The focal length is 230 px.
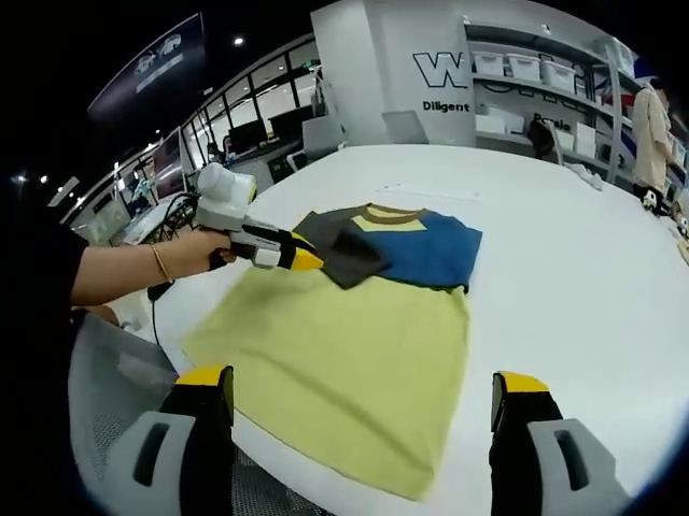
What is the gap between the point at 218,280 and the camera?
0.382 meters

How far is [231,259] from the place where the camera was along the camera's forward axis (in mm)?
276

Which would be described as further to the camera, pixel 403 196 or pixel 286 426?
pixel 403 196

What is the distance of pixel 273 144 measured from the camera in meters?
2.334

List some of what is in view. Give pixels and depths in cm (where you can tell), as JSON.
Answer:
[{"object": "garment", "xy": [345, 344], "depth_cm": 23.8}, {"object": "big white round desk", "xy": [560, 247]}]

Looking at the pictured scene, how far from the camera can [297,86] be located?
268.4 centimetres

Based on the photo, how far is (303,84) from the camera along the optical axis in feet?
8.640

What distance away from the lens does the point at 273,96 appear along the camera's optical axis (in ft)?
9.576

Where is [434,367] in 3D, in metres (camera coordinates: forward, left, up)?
(0.199, -0.075, -0.095)

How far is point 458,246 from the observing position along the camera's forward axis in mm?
319

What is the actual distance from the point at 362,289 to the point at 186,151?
7.298 m

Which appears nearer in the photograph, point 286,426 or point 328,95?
point 286,426

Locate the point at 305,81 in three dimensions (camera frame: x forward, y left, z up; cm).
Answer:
(258.5, 82.3, 297.9)

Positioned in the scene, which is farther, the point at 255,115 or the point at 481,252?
the point at 255,115

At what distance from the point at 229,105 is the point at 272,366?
5.355 m

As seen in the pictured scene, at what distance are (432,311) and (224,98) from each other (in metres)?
5.517

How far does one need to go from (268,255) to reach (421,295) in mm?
196

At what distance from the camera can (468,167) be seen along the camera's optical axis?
2.043 feet
